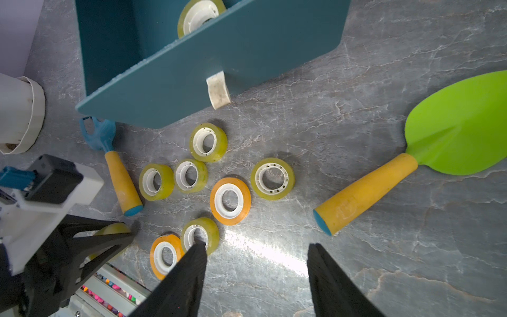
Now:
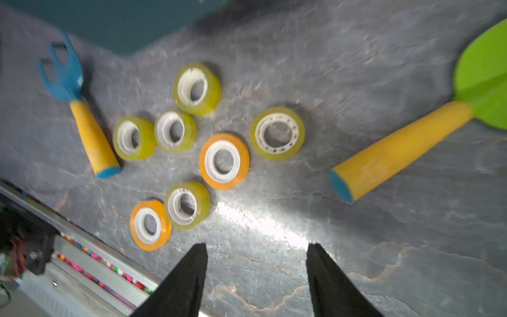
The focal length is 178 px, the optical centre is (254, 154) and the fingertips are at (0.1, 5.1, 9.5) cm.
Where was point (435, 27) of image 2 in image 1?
[387, 96]
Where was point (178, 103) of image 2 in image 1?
[193, 153]
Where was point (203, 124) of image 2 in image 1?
[213, 168]
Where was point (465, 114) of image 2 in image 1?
[413, 163]
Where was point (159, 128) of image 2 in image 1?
[177, 173]
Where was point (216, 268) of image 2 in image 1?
[225, 296]
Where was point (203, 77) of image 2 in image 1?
[213, 133]
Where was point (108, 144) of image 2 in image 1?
[133, 186]
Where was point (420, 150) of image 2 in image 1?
[381, 193]
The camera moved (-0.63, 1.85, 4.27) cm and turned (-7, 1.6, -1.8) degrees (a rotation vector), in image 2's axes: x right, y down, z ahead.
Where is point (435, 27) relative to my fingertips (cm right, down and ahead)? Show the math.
In image 1: (387, 96)
Lens distortion: small
Corrected for the turn = (387, 96) rotated by (7, -1.6, 1.8) degrees = (388, 77)
Shift in y = 77 − 27 = 50 px
Pixels from centre = 77 − 154 = -77 px
Depth = (focal length × move down − pixels from centre × move ahead) ÷ shift = (178 × 1.85 − (-77) × 4.27) ÷ 50 = (329.3 − (-328.79)) ÷ 50 = 658.09 ÷ 50 = 13.2 cm
Right of the camera ≈ 13.5 cm
Down from the camera ≈ -8.8 cm
From the fingertips = (right, down, depth) − fingertips = (13.5, -8.8, 13.2) − (0.1, 5.1, 9.5) = (13.4, -13.9, 3.7) cm
Between the fingers? no
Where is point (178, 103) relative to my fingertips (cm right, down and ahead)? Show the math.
In image 1: (193, 153)
Lens distortion: small, but non-square pixels can throw off triangulation
Depth ≈ 18.4 cm
Right of the camera ≈ -7.9 cm
Down from the camera ≈ -5.0 cm
From the fingertips = (right, down, depth) − fingertips = (-7.9, -5.0, 18.4) − (0.1, 5.1, 9.5) = (-8.0, -10.1, 8.9) cm
Between the fingers? no
